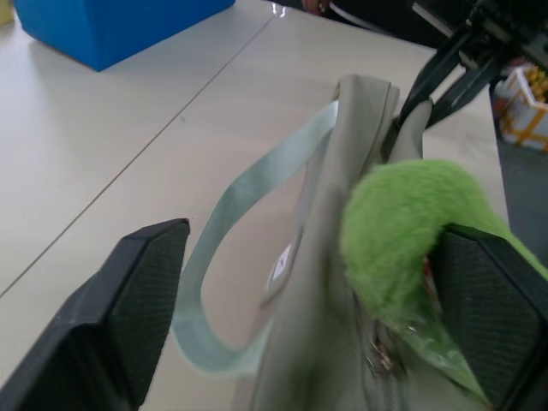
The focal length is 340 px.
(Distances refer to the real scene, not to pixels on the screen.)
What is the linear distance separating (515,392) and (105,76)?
48.2 centimetres

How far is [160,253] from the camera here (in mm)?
79

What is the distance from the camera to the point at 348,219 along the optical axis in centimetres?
9.4

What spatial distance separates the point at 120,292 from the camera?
62 mm

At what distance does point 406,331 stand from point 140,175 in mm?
285

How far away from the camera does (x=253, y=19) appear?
60.4cm

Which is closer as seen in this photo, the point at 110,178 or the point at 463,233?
the point at 463,233

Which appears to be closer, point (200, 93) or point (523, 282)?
point (523, 282)

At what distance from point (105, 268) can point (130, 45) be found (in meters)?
0.471

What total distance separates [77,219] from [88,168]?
62 millimetres

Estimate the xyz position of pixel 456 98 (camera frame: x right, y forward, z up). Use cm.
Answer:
(10.8, 19.9, 6.5)

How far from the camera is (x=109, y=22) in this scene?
0.397 metres

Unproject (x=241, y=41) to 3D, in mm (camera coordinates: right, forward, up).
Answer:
(-55, 535, 266)

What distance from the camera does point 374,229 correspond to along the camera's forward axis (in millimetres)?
89

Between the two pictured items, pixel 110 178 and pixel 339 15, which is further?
pixel 339 15

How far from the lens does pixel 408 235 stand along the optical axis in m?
0.087

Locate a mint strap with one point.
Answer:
[228, 206]

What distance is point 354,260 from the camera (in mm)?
91
